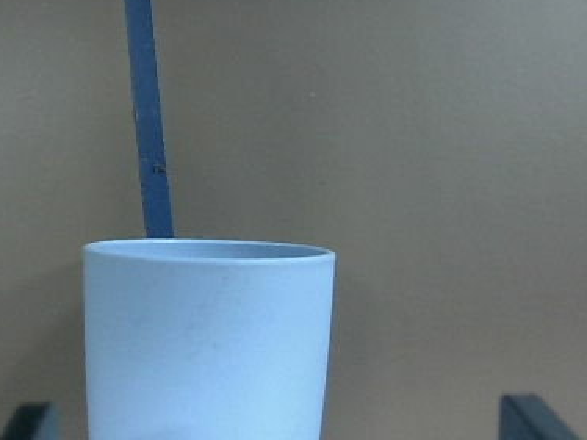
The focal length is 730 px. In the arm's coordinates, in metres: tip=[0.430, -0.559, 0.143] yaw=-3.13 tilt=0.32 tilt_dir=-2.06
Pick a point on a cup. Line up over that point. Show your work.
Cup: pixel (207, 332)
Spot straight below the gripper: (230, 381)
Gap right in the image ≈ -0.007 m
Gap up in the image ≈ 0.015 m
Image right, in the arm's axes = (cos(yaw), sin(yaw)) = (cos(-3.13), sin(-3.13)) = (-1.000, -0.012)
Image up, in the arm's axes = (-sin(yaw), cos(yaw)) = (0.012, -1.000)
Move = gap right × image right + gap up × image up = -0.007 × (-1.000, -0.012) + 0.015 × (0.012, -1.000) = (0.007, -0.015) m
New position = tip + move = (0.430, -0.559) + (0.007, -0.015) = (0.437, -0.574) m
Length of the move = √(0.007² + (-0.015)²) = 0.017 m
Lined up before the move (within 0.02 m)? 0.017 < 0.02, so yes
